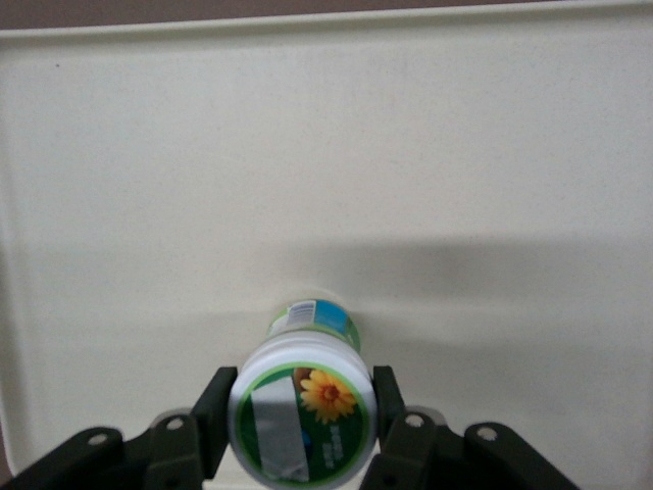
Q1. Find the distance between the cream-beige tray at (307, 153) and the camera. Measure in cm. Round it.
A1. Roughly 20cm

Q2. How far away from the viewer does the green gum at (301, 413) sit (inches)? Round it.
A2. Roughly 5in

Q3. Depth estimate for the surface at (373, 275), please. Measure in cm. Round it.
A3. Roughly 21cm

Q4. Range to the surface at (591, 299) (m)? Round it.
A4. Roughly 0.21m

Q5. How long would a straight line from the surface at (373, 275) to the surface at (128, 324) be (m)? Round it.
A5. Roughly 0.14m

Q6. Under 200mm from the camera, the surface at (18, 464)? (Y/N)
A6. N

